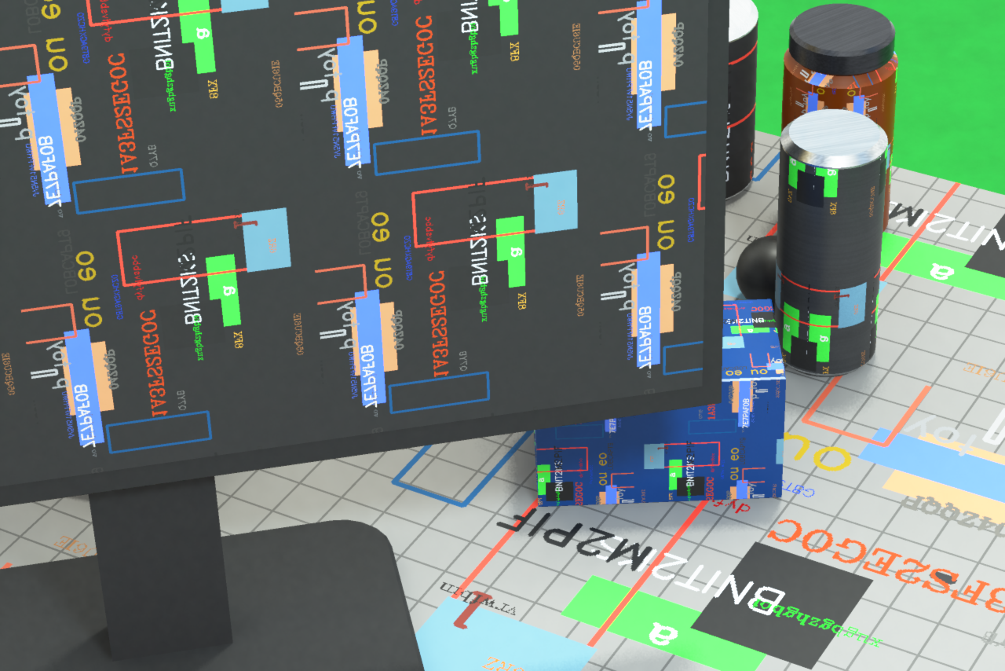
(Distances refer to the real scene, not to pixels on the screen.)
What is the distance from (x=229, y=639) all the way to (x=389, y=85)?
29.8cm

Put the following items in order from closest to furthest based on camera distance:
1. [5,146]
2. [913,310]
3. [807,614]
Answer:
[5,146] → [807,614] → [913,310]

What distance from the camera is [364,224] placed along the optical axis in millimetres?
1160

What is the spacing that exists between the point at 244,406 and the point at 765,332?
0.29 meters

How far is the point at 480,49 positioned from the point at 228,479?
1.172 feet

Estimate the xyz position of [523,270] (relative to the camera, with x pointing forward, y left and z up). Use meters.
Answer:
(1.189, -0.009, 0.027)

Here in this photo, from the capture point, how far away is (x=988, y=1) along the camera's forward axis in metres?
3.19

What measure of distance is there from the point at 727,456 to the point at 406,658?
0.20m

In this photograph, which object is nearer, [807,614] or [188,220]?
[188,220]

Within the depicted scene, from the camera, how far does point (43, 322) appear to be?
1.16 meters

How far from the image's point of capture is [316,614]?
1.30m

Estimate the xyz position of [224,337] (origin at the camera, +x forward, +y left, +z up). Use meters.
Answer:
(1.178, 0.116, -0.001)

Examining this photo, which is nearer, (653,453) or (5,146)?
(5,146)

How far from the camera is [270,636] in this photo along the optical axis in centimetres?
129.0

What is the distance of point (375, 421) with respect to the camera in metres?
1.22

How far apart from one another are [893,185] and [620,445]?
0.33m

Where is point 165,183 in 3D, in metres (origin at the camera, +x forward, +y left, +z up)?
(1.131, 0.135, 0.061)

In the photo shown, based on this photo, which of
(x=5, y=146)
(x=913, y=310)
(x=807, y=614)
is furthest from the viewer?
(x=913, y=310)

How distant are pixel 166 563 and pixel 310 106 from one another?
0.24 m

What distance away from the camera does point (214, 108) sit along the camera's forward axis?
3.659 ft

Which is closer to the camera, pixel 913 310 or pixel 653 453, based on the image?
pixel 653 453

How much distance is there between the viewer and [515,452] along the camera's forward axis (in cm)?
141.3

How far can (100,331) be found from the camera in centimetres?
116.5
